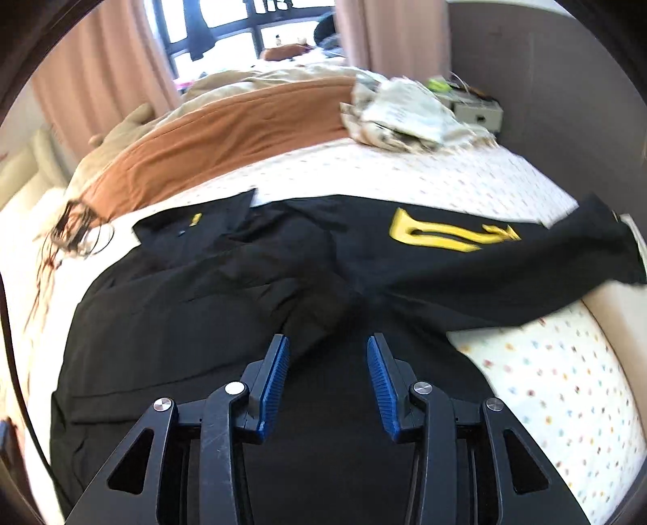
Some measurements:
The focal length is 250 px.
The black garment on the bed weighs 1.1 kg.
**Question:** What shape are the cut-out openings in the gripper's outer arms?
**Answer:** They are roughly triangular.

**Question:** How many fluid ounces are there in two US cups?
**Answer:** 16 fluid ounces

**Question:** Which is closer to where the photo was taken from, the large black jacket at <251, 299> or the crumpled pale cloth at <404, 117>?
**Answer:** The large black jacket.

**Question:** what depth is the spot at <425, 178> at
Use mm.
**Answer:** 394 mm.

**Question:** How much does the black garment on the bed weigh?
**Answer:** It weighs 1.1 kg.

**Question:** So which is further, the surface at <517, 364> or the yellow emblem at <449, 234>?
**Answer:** The yellow emblem at <449, 234>.

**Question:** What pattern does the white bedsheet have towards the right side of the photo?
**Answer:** It has small multicoloured spots scattered over it.

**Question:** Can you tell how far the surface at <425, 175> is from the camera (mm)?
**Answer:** 401 mm.

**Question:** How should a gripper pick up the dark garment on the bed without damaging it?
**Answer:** Pinch an edge and lift gently

